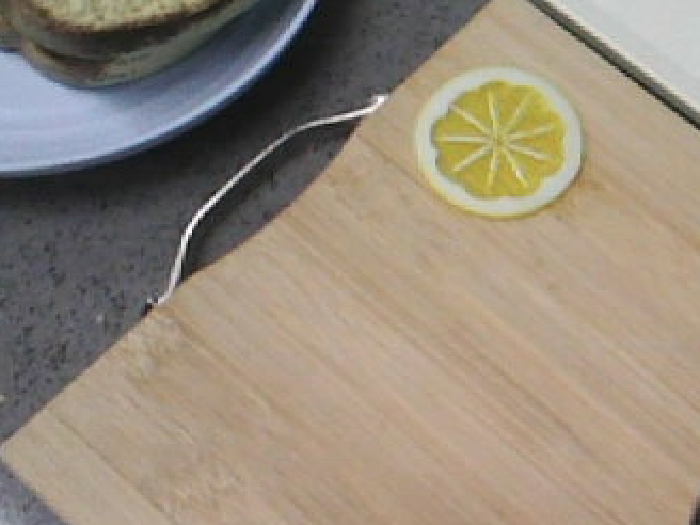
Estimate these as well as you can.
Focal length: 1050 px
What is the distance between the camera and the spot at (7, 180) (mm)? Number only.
382
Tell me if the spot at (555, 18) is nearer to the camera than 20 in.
Yep.
